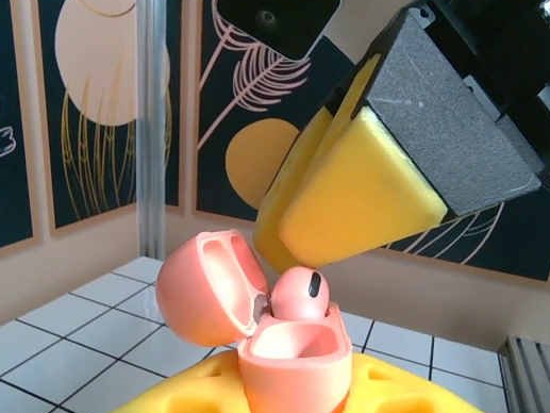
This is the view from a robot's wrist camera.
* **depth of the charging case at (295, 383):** 6.7 centimetres.
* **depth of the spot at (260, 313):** 9.1 centimetres.
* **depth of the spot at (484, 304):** 71.7 centimetres.
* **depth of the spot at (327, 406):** 6.9 centimetres.
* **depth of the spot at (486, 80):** 12.7 centimetres.
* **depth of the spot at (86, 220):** 76.2 centimetres.
